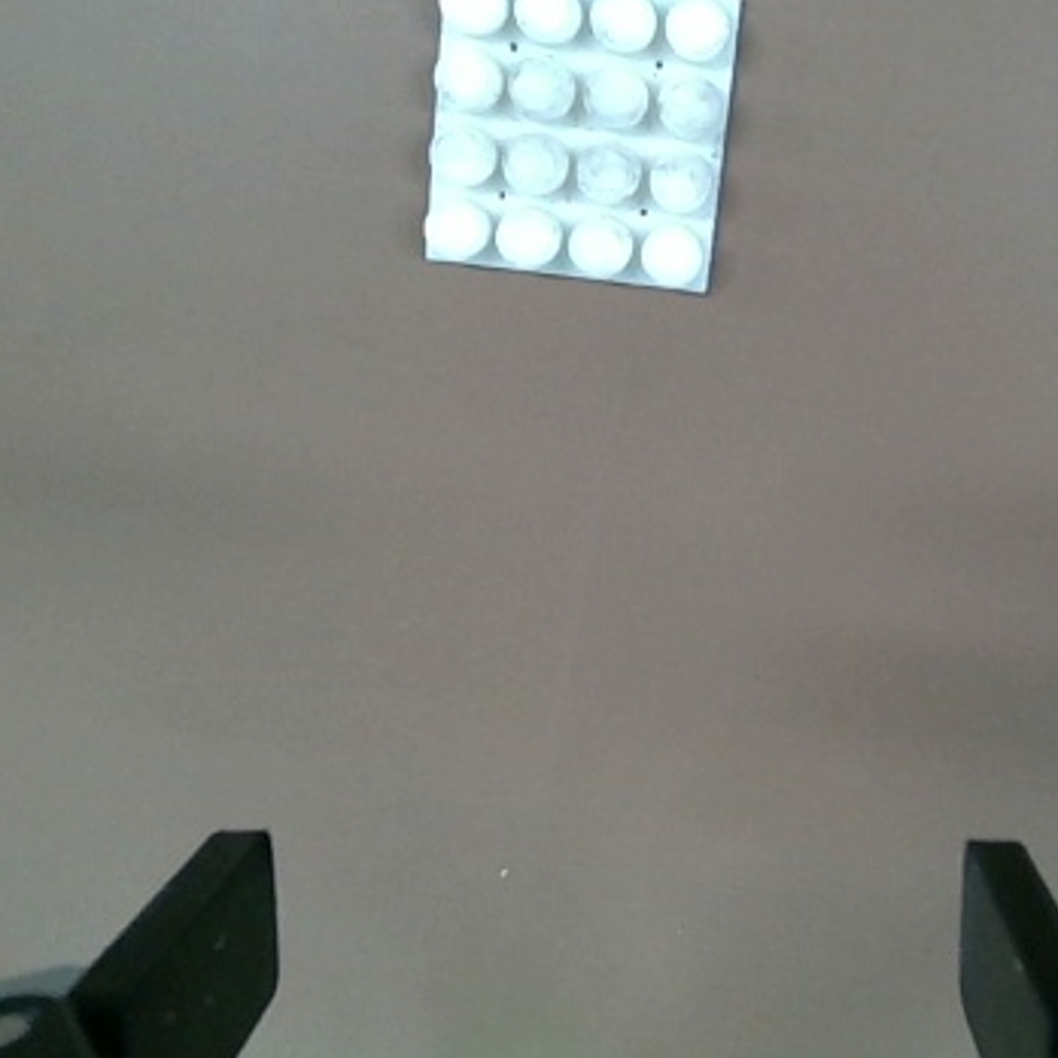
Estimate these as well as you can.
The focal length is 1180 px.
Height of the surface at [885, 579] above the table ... 0 mm
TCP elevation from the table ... 390 mm
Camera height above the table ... 535 mm
